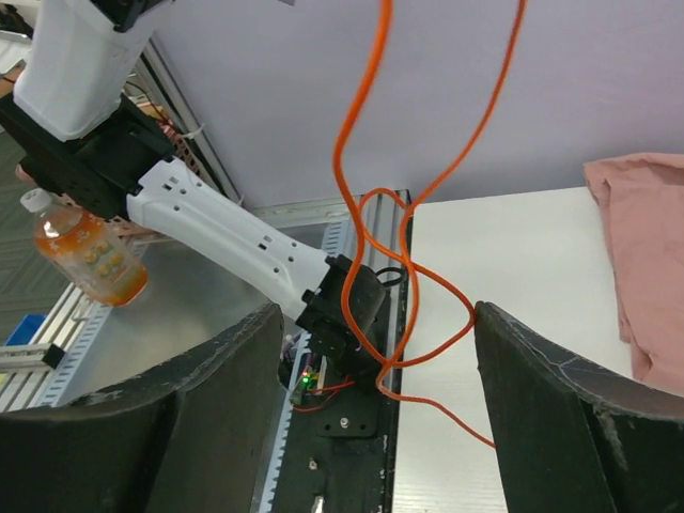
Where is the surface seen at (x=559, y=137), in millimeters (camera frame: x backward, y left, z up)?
(-648, -318, 174)

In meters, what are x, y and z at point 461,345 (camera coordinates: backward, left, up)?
(-0.538, -0.142, -0.106)

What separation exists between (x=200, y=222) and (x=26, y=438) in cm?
40.7

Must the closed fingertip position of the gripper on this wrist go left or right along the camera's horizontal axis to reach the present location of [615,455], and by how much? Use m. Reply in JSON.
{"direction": "right", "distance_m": 0.024}

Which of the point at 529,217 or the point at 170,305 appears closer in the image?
the point at 529,217

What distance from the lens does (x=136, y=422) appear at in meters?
0.064

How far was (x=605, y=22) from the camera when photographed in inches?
20.91

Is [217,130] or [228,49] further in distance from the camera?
[217,130]

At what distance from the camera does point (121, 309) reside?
2.481ft

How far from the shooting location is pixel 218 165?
763mm

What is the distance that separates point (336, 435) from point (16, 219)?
304.1 centimetres

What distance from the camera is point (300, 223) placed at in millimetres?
777

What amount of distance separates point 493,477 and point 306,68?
1.814ft

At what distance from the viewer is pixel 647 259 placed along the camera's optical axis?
0.514 meters

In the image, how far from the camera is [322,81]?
0.652m

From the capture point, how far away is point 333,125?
0.701m

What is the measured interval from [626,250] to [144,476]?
598 millimetres

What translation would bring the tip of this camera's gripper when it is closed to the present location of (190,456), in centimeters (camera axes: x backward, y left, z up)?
(6.9, 3.7, -1.7)

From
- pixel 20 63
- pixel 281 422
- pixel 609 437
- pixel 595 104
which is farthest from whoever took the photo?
pixel 595 104

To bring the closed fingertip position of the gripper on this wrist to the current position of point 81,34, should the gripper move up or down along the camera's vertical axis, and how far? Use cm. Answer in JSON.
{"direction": "up", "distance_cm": 16.4}

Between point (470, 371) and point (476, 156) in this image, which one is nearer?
point (470, 371)

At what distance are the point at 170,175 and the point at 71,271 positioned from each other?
0.343m

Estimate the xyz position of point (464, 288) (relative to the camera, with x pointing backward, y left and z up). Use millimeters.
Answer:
(-592, -160, -41)

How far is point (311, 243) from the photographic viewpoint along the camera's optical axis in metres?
0.738

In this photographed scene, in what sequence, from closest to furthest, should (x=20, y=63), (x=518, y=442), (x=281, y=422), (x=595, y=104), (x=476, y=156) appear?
(x=518, y=442) < (x=20, y=63) < (x=281, y=422) < (x=595, y=104) < (x=476, y=156)

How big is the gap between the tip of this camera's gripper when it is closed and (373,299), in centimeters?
32.2

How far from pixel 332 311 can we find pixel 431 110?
366mm
